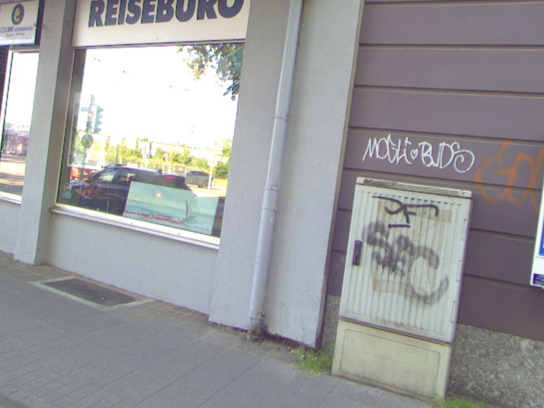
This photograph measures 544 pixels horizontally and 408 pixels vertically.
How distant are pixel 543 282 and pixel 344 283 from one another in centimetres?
135

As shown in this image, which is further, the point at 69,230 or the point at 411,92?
the point at 69,230

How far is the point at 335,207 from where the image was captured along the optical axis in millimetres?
4369

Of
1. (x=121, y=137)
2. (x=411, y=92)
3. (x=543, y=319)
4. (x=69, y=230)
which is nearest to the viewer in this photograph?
(x=543, y=319)

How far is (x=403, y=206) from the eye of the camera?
12.9 feet

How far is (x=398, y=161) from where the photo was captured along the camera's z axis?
4.30 metres

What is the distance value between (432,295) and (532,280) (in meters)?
0.67

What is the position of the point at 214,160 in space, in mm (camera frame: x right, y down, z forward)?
(-1010, -734, 9730)

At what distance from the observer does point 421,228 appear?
3878 mm

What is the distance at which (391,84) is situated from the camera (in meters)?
4.30

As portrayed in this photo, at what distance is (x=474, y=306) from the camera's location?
4.07 meters

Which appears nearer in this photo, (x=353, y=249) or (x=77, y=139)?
(x=353, y=249)

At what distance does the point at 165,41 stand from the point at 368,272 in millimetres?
3084

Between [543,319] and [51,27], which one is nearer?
[543,319]

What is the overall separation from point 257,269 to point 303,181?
2.56 feet

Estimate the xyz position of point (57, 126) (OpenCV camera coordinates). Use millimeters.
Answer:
(-2477, -868, 6235)

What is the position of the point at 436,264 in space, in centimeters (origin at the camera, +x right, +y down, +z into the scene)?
(109, 39, 387)

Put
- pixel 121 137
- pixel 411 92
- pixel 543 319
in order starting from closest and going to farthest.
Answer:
pixel 543 319 → pixel 411 92 → pixel 121 137

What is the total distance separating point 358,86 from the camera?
439 centimetres

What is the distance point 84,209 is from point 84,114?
1073mm

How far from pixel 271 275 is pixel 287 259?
7.6 inches

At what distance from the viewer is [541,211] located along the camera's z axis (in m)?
3.93

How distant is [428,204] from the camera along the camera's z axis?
12.7ft
